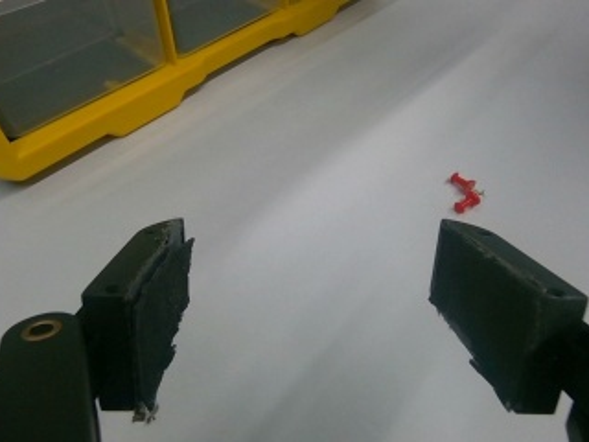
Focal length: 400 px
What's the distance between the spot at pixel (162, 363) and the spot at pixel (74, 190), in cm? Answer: roughly 19.7 cm
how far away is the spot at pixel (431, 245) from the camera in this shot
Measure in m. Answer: roughly 0.223 m
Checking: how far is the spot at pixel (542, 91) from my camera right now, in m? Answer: roughly 0.319 m
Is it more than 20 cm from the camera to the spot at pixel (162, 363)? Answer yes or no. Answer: no
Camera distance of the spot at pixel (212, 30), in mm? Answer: roughly 299 mm
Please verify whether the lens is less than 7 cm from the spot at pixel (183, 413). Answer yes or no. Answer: no
